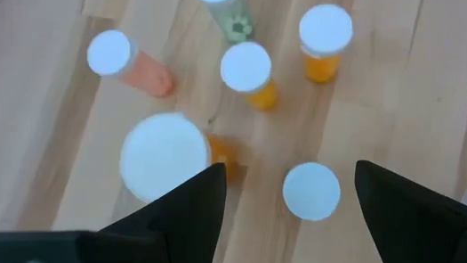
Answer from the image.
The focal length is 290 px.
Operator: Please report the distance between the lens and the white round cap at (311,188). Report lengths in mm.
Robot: 133 mm.
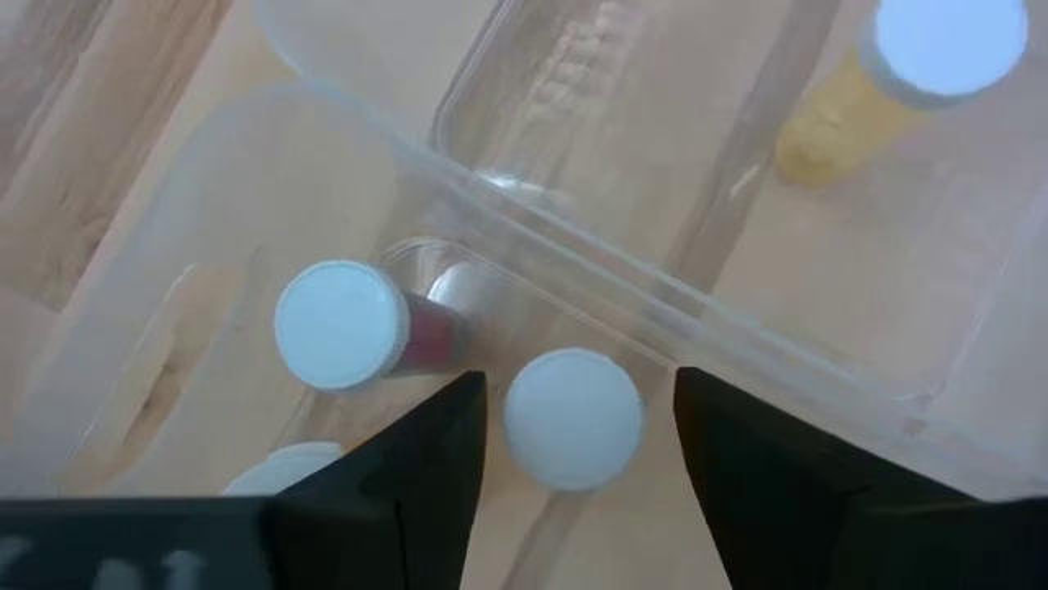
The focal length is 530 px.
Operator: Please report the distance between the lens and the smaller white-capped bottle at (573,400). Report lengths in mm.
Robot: 99 mm.
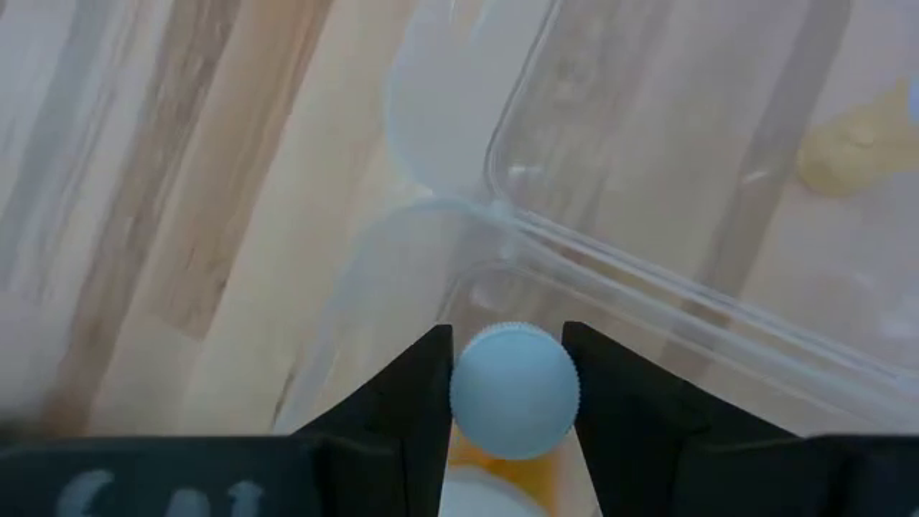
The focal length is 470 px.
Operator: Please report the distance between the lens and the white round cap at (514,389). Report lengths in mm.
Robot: 93 mm.
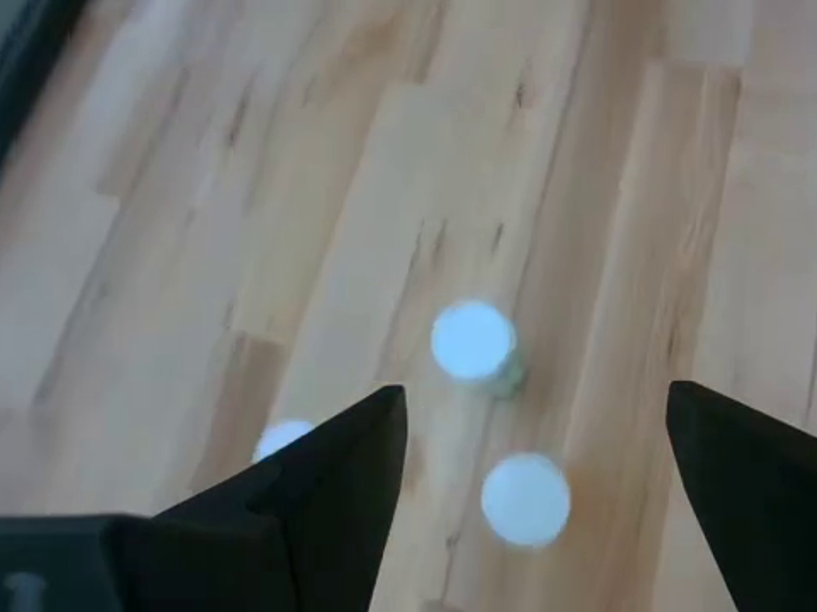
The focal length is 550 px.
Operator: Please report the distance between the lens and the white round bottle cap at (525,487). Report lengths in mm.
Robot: 164 mm.
